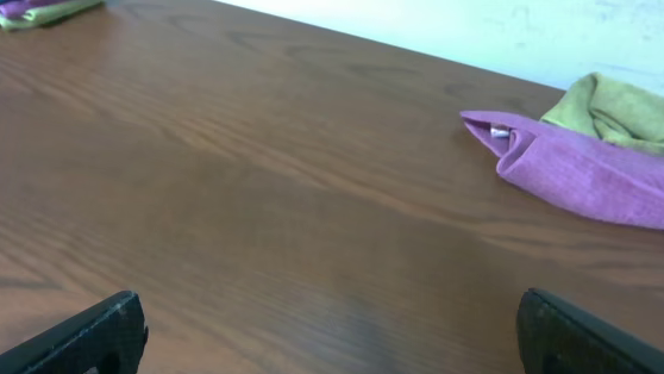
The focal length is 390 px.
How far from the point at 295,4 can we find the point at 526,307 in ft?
2.16

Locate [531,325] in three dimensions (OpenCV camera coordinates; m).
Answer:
(0.047, 0.032, 0.091)

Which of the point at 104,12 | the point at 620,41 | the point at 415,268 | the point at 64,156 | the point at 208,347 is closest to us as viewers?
the point at 208,347

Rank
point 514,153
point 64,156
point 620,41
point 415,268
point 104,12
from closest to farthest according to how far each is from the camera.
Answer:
point 415,268, point 64,156, point 514,153, point 620,41, point 104,12

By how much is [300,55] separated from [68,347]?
541mm

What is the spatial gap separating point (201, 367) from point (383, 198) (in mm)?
219

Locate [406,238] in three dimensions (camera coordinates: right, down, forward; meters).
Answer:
(0.068, 0.047, 0.356)

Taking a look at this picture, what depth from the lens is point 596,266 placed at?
36.1 centimetres

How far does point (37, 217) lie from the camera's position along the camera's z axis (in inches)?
12.74

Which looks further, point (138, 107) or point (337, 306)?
point (138, 107)

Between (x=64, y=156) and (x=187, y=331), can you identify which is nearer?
(x=187, y=331)

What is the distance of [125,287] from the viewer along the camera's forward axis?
0.29 metres

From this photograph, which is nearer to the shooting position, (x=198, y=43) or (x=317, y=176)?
(x=317, y=176)

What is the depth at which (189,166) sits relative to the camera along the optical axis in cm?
38.5

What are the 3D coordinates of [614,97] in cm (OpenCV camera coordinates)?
(34.7, -11.0, 47.3)

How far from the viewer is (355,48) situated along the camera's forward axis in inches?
23.48

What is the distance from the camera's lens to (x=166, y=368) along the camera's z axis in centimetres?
25.7

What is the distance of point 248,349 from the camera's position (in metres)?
0.27

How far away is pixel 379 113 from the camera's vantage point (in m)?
0.49

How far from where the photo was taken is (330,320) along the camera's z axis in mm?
295

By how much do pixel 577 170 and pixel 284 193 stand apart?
0.30m

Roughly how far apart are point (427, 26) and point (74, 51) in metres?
0.51

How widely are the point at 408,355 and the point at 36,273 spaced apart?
288mm
